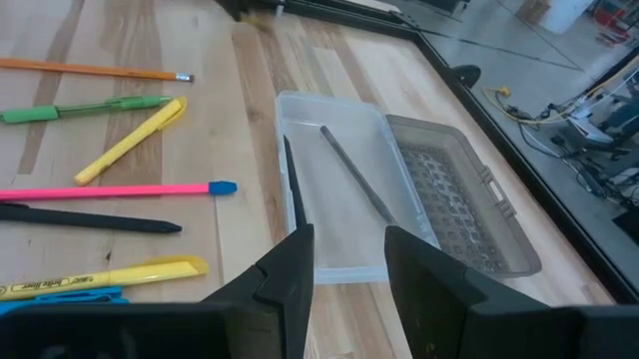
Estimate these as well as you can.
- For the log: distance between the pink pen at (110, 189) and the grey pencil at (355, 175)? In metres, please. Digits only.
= 0.229
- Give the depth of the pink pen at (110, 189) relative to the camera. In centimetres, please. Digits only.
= 25.3
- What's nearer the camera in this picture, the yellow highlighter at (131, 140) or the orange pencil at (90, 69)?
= yellow highlighter
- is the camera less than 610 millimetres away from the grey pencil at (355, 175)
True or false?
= True.
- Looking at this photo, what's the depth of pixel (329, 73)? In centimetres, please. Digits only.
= 49.4
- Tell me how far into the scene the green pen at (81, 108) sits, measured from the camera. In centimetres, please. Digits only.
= 29.3
